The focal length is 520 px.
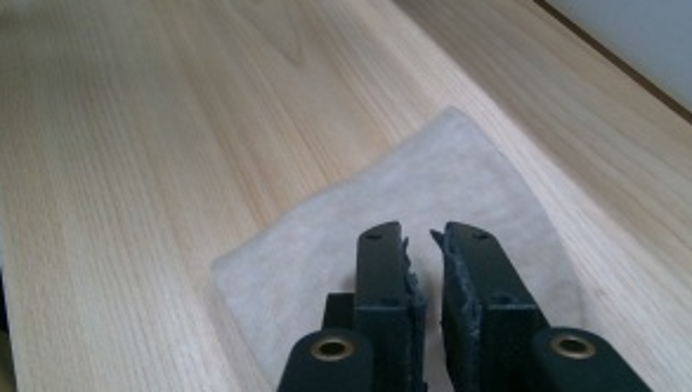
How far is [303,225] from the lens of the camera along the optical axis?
0.157 metres

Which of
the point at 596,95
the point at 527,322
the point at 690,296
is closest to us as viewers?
the point at 527,322

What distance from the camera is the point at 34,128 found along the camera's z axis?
21.5cm

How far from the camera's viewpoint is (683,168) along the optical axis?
0.155 metres

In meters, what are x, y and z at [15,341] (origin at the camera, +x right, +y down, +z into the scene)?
(-0.101, 0.045, 0.161)

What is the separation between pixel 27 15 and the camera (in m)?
0.263

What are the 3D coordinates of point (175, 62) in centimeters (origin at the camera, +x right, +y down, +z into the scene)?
(-7.1, -5.5, 22.3)

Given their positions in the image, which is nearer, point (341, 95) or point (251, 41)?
point (341, 95)

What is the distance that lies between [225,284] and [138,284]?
0.031 metres

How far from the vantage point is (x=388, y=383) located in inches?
2.60

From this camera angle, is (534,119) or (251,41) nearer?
(534,119)

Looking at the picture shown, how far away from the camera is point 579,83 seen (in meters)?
0.181

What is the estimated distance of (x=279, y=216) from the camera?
170 millimetres

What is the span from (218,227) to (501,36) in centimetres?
12.9

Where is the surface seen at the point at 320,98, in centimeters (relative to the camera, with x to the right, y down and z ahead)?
(-0.9, -3.7, 19.8)

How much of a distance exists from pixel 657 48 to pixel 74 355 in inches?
7.97

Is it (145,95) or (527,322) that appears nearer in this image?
(527,322)

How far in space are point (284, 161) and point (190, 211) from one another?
36 mm

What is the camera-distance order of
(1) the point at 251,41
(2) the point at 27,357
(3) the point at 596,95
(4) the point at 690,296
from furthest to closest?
(1) the point at 251,41
(3) the point at 596,95
(2) the point at 27,357
(4) the point at 690,296

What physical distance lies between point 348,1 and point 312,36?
0.025 metres

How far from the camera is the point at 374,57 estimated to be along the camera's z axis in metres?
0.206

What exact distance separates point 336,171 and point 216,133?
5.1 centimetres

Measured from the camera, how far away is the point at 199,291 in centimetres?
15.9
